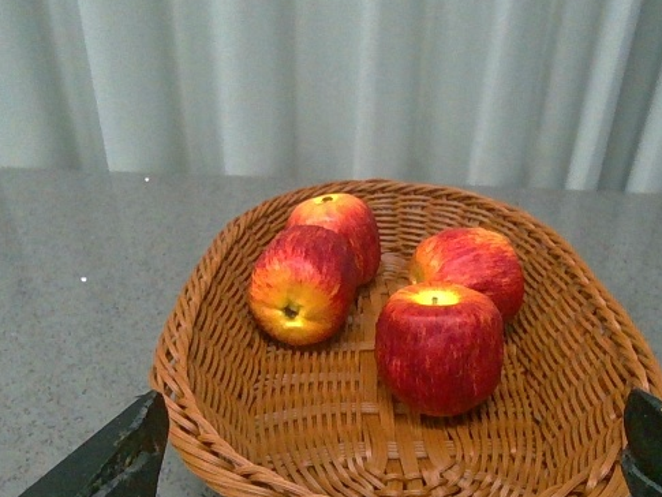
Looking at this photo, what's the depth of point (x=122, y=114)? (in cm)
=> About 67.0 cm.
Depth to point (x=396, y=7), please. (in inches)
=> I'd estimate 23.7 in.
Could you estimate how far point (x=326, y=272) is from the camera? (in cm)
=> I'd estimate 31.9 cm.
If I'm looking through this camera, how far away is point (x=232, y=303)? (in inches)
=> Around 13.2 in.
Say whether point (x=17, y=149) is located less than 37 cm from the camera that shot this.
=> No
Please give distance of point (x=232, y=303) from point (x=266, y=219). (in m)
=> Looks like 0.096 m.
